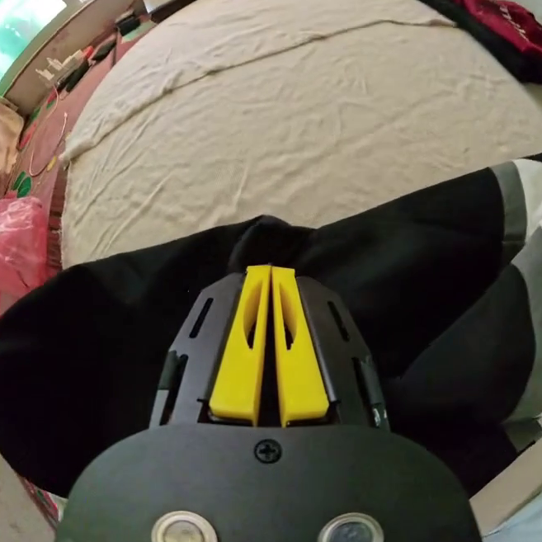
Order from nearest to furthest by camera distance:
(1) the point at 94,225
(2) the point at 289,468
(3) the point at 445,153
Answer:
(2) the point at 289,468 → (3) the point at 445,153 → (1) the point at 94,225

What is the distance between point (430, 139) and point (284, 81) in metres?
0.18

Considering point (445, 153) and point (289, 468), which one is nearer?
point (289, 468)

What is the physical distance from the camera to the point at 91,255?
0.817 ft

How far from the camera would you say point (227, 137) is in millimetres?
229

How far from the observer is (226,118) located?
0.769 feet

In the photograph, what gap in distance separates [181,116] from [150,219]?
0.15m

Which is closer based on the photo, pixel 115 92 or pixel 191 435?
pixel 191 435

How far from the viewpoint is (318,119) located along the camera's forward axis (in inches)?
8.33

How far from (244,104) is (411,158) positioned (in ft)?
0.64

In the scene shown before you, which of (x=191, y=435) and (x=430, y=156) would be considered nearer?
(x=191, y=435)

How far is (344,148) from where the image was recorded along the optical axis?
20.1 centimetres

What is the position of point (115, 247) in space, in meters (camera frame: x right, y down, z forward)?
(-0.185, -0.028, 0.240)

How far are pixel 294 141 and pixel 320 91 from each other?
84 millimetres

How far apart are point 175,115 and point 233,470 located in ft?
1.15

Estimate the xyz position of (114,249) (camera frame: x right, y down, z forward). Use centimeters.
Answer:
(-18.8, -2.6, 24.1)

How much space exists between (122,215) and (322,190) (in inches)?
9.10

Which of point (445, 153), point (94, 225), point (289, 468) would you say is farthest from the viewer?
point (94, 225)

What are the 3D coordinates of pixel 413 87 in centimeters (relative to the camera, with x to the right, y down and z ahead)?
(17.3, -22.3, 19.6)

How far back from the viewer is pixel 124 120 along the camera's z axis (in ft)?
0.91

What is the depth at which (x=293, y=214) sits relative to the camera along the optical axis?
7.92 inches

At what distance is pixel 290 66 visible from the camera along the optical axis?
23.1cm

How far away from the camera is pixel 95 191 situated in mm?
265
